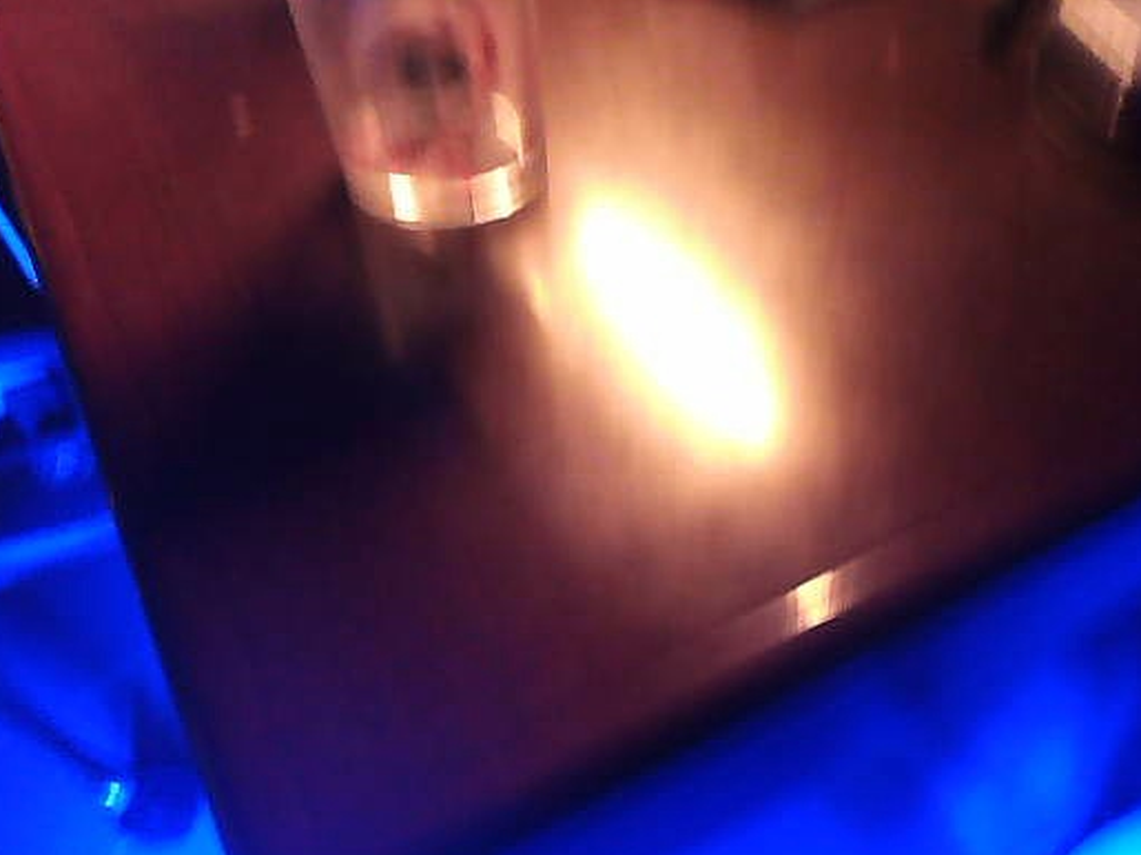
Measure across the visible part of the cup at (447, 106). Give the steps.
True size ≈ 7.0 cm
Endpoints: (326, 120), (535, 96)
Apparent size = √((535 - 326)² + (120 - 96)²) = 210 px
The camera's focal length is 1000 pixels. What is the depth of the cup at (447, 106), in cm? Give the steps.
Distance = focal length × true size / apparent size = 1000 × 7.0 / 210 = 33.3 cm
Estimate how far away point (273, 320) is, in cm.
31.4
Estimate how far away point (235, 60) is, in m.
0.448
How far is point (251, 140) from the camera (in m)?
0.396
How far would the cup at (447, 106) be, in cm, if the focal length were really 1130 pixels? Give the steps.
Distance = focal length × true size / apparent size = 1130 × 7.0 / 210 = 37.7 cm
